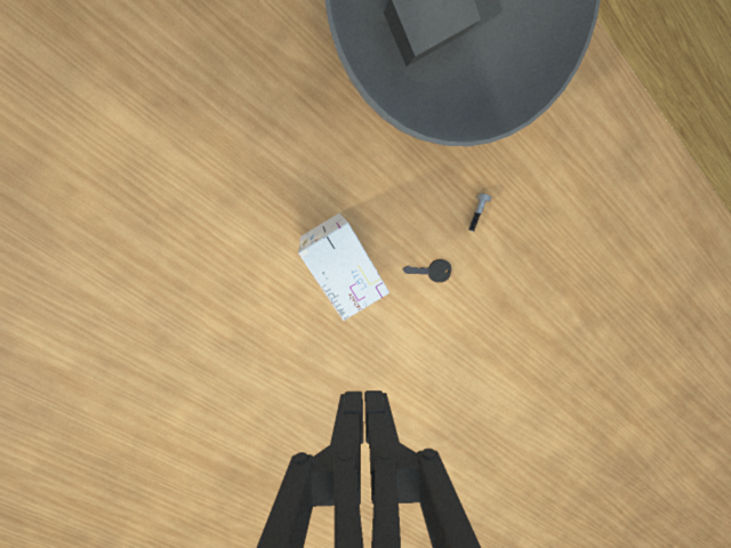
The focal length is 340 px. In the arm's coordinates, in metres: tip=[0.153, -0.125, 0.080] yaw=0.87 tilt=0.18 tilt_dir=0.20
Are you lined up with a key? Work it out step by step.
Key: at (433, 271)
Spot straight below the gripper: (341, 314)
Gap right in the picture ~ 0.105 m
Gap up in the picture ~ 0.009 m
Picture right, in the arm's axes = (cos(yaw), sin(yaw)) = (cos(0.87), sin(0.87)) = (0.645, 0.764)
Picture up, in the arm's axes = (-sin(yaw), cos(yaw)) = (-0.764, 0.645)
Move = gap right * picture right + gap up * picture up = 0.105 * (0.645, 0.764) + 0.009 * (-0.764, 0.645) = (0.061, 0.086) m
Target = tip + move = (0.153, -0.125) + (0.061, 0.086) = (0.214, -0.039) m
Distance to move = sqrt(0.061**2 + 0.086**2) = 0.105 m
Lined up (within 0.02 m)? 0.105 >= 0.02, so no
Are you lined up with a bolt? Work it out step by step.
Bolt: at (479, 209)
Spot straight below the gripper: (341, 314)
Gap right in the picture ~ 0.149 m
Gap up in the picture ~ 0.072 m
Picture right, in the arm's axes = (cos(yaw), sin(yaw)) = (cos(0.87), sin(0.87)) = (0.645, 0.764)
Picture up, in the arm's axes = (-sin(yaw), cos(yaw)) = (-0.764, 0.645)
Move = gap right * picture right + gap up * picture up = 0.149 * (0.645, 0.764) + 0.072 * (-0.764, 0.645) = (0.041, 0.160) m
Target = tip + move = (0.153, -0.125) + (0.041, 0.160) = (0.194, 0.035) m
Distance to move = sqrt(0.041**2 + 0.160**2) = 0.165 m
Lined up (within 0.02 m)? 0.165 >= 0.02, so no
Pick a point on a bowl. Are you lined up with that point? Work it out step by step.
Bowl: at (468, 69)
Spot straight below the gripper: (341, 314)
Gap right in the picture ~ 0.132 m
Gap up in the picture ~ 0.198 m
Picture right, in the arm's axes = (cos(yaw), sin(yaw)) = (cos(0.87), sin(0.87)) = (0.645, 0.764)
Picture up, in the arm's axes = (-sin(yaw), cos(yaw)) = (-0.764, 0.645)
Move = gap right * picture right + gap up * picture up = 0.132 * (0.645, 0.764) + 0.198 * (-0.764, 0.645) = (-0.066, 0.229) m
Target = tip + move = (0.153, -0.125) + (-0.066, 0.229) = (0.087, 0.104) m
Distance to move = sqrt((-0.066)**2 + 0.229**2) = 0.238 m
Lined up (within 0.02 m)? 0.238 >= 0.02, so no
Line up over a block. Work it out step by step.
Block: at (428, 24)
Spot straight below the gripper: (341, 314)
Gap right in the picture ~ 0.084 m
Gap up in the picture ~ 0.221 m
Picture right, in the arm's axes = (cos(yaw), sin(yaw)) = (cos(0.87), sin(0.87)) = (0.645, 0.764)
Picture up, in the arm's axes = (-sin(yaw), cos(yaw)) = (-0.764, 0.645)
Move = gap right * picture right + gap up * picture up = 0.084 * (0.645, 0.764) + 0.221 * (-0.764, 0.645) = (-0.115, 0.207) m
Target = tip + move = (0.153, -0.125) + (-0.115, 0.207) = (0.038, 0.082) m
Distance to move = sqrt((-0.115)**2 + 0.207**2) = 0.237 m
Lined up before moving (within 0.02 m)? 0.237 >= 0.02, so no
